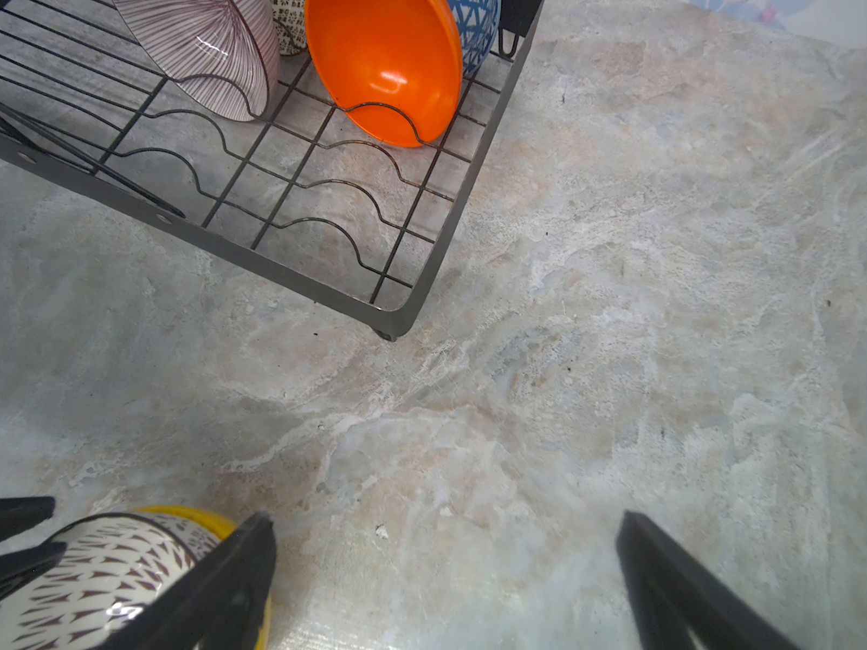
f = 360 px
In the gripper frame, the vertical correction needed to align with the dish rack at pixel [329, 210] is 3 centimetres up.
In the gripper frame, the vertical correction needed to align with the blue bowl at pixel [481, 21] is 15 centimetres up.
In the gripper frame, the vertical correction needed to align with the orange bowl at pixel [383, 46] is 14 centimetres up.
